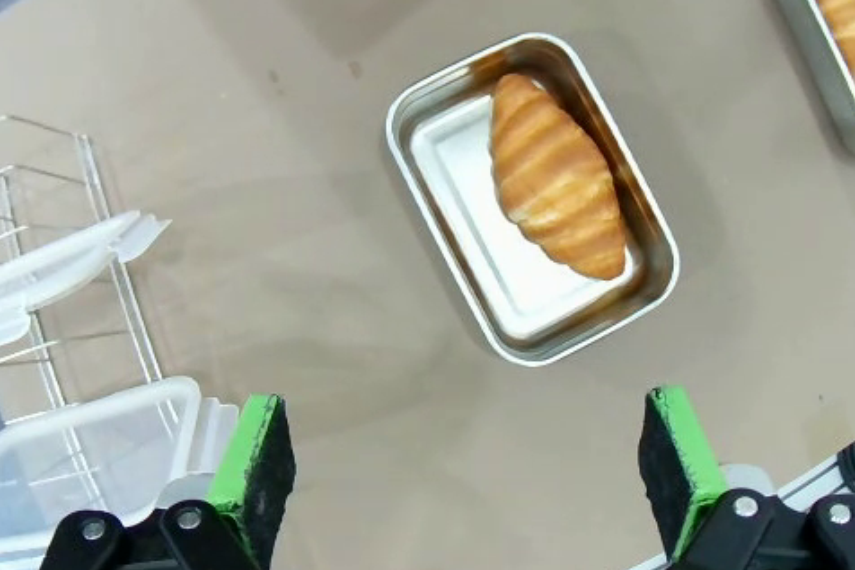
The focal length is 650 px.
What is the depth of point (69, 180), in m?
0.437
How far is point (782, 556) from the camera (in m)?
0.084
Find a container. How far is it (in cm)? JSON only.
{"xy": [539, 310], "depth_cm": 42.7}
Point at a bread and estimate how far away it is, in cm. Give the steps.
Location: (550, 169)
Edges: (529, 78), (575, 271)
Apparent size = √((575 − 529)² + (271 − 78)²) = 198 px
Real size ≈ 12.6 cm
Distance = focal length × real size / apparent size = 650 × 12.6 / 198 = 41.4 cm
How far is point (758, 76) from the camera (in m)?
0.441
